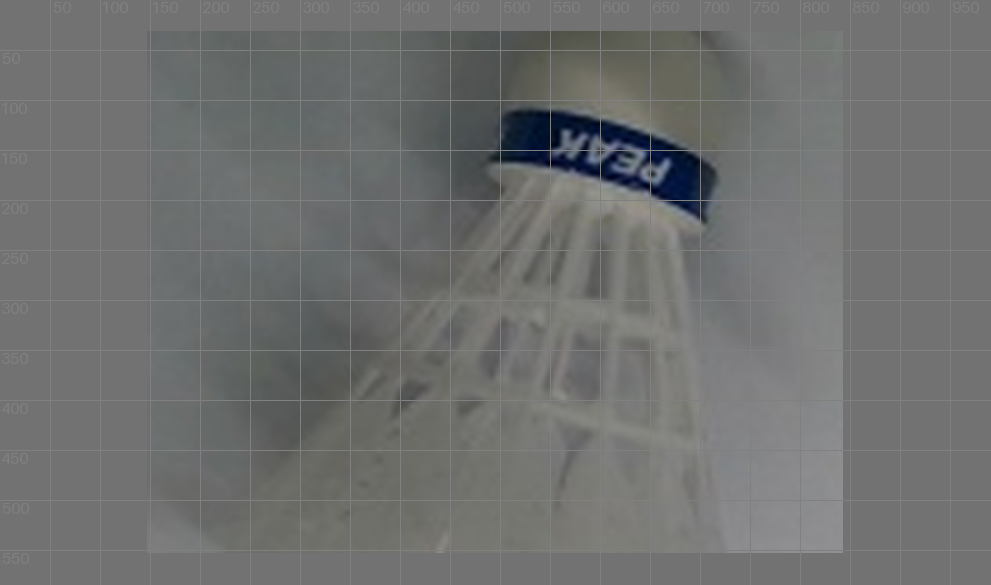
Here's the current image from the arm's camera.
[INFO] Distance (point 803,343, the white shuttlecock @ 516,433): 2.2in
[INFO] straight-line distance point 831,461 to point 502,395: 2.4in
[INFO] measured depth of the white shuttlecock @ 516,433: 3.9in
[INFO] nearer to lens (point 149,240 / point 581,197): point 581,197
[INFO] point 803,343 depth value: 5.4in
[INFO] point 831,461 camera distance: 5.5in
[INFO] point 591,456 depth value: 3.9in
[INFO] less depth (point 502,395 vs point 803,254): point 502,395
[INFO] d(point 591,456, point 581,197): 1.1in
